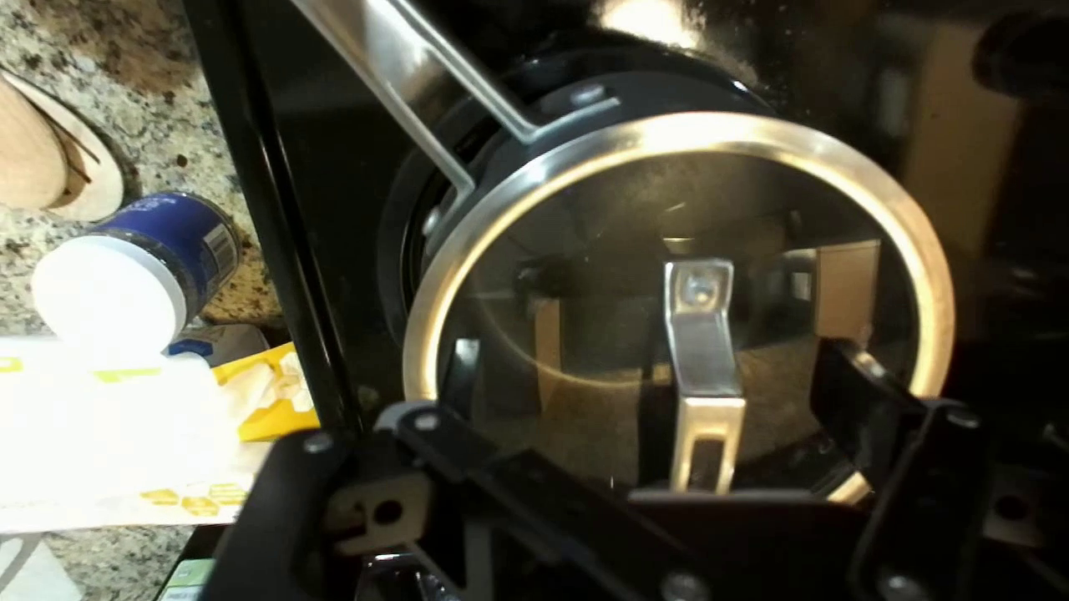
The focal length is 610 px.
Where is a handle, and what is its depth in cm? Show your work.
Position in the image: (705, 356)
Edges: (675, 377), (740, 375)
Size in the image = √((740 - 675)² + (377 - 375)²) = 65 px
Actual size ≈ 1.7 cm
Depth = focal length × actual size / size in the image = 610 × 1.7 / 65 = 16.0 cm
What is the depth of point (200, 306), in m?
0.33
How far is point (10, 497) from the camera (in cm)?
39.5
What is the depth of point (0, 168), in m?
0.33
